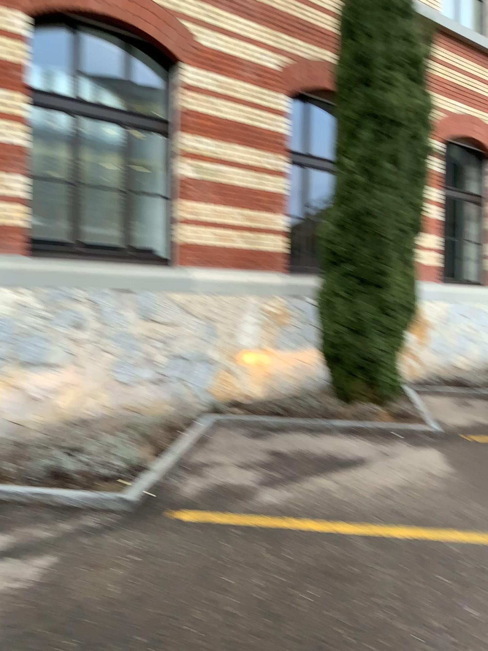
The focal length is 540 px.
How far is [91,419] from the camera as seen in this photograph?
16.0 ft

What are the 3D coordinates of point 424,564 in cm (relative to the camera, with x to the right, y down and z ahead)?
(95, 129, 282)

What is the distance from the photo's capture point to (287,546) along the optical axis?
3.00 meters

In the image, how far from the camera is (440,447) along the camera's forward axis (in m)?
4.82

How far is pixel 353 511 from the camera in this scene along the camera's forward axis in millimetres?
3477

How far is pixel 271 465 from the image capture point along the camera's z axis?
4371mm

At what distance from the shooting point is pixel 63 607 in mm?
2379

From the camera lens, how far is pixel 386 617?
91.0 inches

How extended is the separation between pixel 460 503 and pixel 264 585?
1.83m

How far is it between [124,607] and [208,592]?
39 cm

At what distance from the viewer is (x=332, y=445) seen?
476cm

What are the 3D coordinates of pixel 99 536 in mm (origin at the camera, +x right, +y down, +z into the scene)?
(-843, 1278, 3158)

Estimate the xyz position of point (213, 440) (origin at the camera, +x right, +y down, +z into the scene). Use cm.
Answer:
(-26, 108, 480)

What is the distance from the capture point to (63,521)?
132 inches

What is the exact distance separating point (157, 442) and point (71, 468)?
2.91 feet
